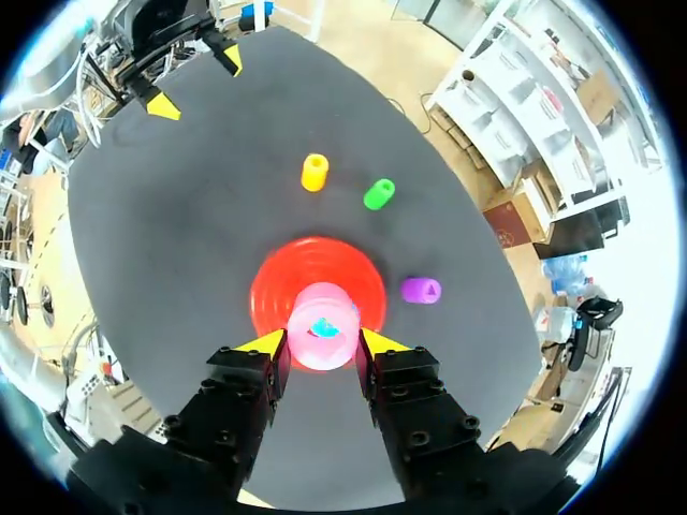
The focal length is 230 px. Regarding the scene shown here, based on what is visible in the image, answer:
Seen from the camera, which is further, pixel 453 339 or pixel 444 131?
pixel 444 131

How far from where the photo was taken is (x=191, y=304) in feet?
0.866

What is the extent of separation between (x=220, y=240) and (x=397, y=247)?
245 millimetres

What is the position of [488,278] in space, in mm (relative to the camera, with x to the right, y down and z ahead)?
(279, 49, 330)

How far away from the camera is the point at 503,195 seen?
109.1 centimetres

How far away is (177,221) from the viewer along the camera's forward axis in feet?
0.897

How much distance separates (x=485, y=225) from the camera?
1.123ft

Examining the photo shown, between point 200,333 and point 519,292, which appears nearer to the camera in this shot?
point 200,333

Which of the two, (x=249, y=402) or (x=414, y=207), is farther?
(x=414, y=207)

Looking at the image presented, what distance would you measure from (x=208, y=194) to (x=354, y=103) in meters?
0.286

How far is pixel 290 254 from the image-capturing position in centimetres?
27.0

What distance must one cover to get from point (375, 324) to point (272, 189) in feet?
0.748

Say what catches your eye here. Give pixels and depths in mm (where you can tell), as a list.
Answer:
- green cylinder (378, 195): 282 mm
- orange cylinder (315, 171): 261 mm
- purple cylinder (421, 290): 266 mm
- pink cylinder (321, 327)

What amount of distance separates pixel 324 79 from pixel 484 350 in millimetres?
580

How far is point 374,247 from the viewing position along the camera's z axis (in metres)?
0.309

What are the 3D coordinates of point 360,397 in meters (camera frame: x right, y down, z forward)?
(0.042, 0.213, 0.278)

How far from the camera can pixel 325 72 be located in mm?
342

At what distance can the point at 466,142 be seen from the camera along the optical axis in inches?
50.12
